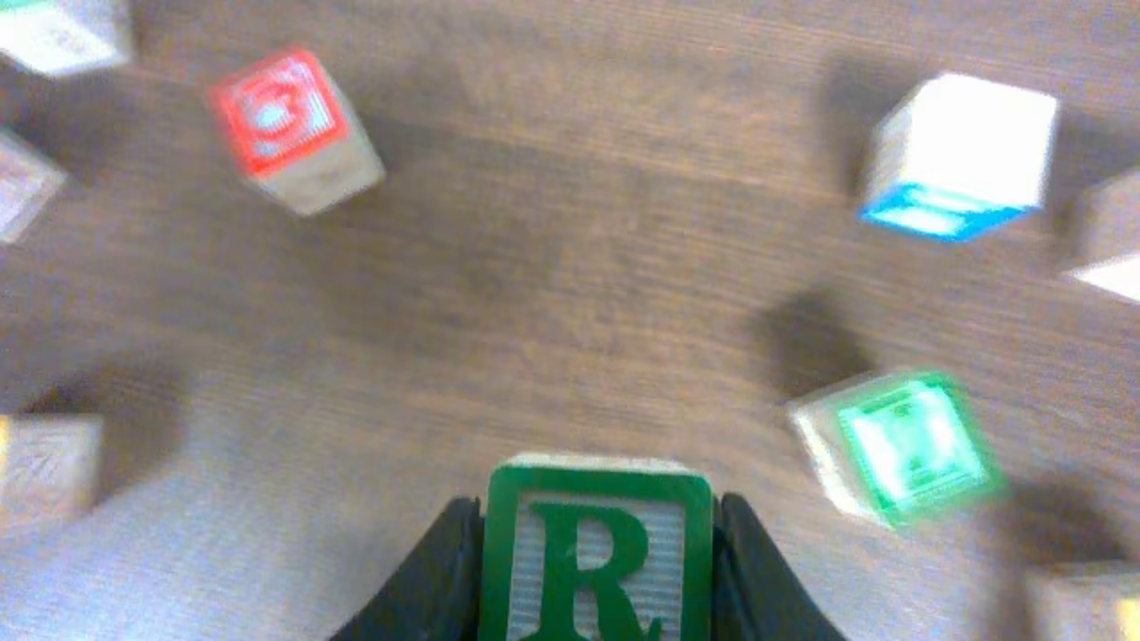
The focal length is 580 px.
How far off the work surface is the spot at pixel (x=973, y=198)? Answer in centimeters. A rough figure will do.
3 cm
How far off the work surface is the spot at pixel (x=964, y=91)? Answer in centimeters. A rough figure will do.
3 cm
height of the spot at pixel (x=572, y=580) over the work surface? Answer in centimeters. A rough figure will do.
10 cm
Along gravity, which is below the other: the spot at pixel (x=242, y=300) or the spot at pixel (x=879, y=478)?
the spot at pixel (x=242, y=300)
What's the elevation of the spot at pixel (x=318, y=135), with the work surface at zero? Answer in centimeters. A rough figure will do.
3 cm
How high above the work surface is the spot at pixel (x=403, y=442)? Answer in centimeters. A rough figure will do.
0 cm
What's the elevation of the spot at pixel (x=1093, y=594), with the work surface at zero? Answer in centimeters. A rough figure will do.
2 cm
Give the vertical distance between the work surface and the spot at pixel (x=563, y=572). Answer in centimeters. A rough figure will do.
10 cm
